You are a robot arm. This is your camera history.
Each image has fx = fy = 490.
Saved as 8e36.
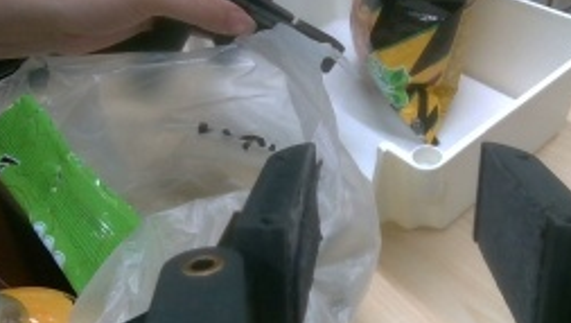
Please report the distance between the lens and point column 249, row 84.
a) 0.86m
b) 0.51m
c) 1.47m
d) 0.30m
d) 0.30m
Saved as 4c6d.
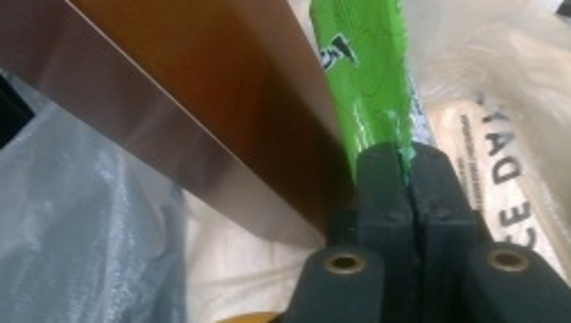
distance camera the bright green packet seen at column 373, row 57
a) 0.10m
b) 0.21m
a) 0.10m
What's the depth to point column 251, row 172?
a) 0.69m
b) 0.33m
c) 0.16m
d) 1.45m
c) 0.16m
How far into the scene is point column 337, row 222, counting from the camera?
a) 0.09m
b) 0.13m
a) 0.09m
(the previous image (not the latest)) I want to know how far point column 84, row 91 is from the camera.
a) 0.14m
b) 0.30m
b) 0.30m
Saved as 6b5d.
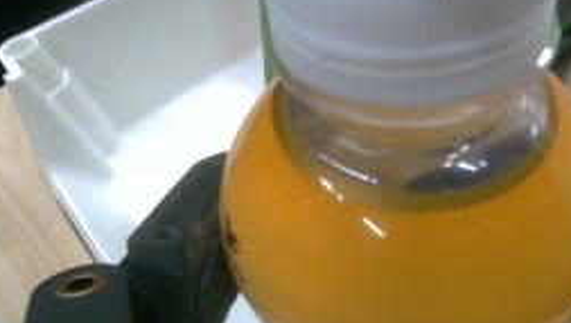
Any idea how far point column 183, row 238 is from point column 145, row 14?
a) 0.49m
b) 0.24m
b) 0.24m
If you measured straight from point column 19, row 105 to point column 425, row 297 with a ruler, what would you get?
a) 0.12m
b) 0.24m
b) 0.24m
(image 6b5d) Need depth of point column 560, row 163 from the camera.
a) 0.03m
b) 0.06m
b) 0.06m
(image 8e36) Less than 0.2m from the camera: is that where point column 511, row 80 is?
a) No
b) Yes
a) No
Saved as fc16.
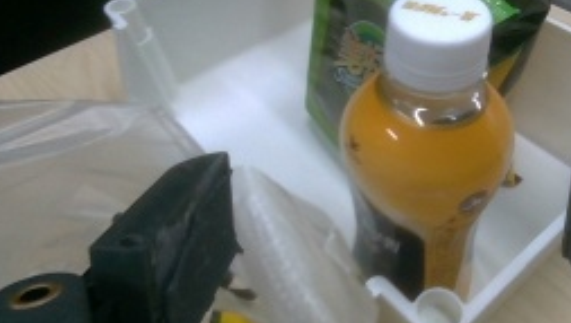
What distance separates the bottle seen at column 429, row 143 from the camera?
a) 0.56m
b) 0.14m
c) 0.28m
b) 0.14m
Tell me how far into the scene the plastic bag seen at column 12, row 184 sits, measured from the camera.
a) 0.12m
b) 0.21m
b) 0.21m
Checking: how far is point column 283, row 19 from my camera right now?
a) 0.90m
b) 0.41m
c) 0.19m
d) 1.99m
b) 0.41m
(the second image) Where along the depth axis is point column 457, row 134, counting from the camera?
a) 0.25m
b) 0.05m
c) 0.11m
a) 0.25m
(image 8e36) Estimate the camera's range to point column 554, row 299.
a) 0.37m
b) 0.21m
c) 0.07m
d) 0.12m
c) 0.07m
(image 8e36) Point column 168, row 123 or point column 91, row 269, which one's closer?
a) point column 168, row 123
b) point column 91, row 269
b) point column 91, row 269
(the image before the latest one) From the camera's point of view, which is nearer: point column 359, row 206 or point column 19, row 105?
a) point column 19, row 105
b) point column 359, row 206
b) point column 359, row 206
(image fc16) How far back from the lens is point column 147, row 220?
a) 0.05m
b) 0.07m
b) 0.07m
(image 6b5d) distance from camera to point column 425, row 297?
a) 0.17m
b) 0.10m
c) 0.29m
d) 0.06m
d) 0.06m
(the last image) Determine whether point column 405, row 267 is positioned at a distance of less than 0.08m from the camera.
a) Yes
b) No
b) No
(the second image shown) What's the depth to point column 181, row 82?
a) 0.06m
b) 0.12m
b) 0.12m
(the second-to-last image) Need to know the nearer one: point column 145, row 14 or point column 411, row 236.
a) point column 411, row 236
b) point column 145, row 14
a) point column 411, row 236
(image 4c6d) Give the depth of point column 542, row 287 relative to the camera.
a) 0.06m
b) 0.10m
a) 0.06m
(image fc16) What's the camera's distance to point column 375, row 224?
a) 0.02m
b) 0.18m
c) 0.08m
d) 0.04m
b) 0.18m
